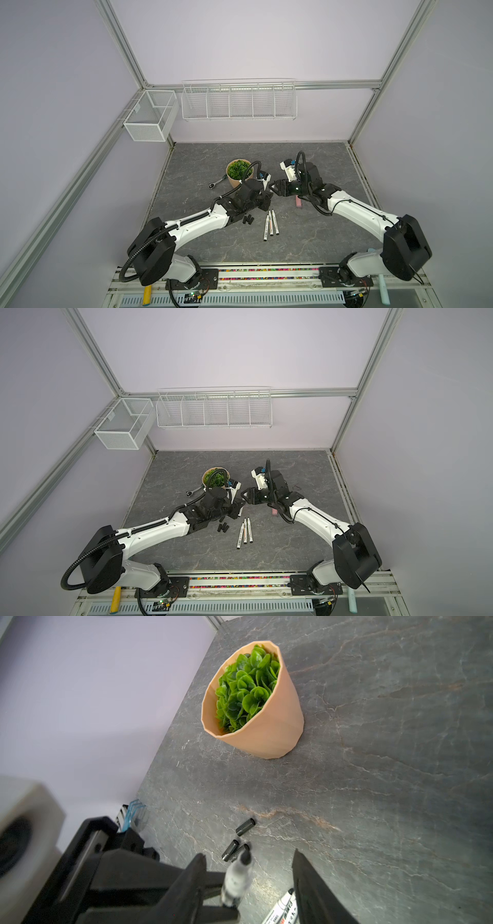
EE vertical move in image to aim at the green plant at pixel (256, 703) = up
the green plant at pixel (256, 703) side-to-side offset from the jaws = right 1.2 centimetres
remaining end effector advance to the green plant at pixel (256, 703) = 16.5 centimetres
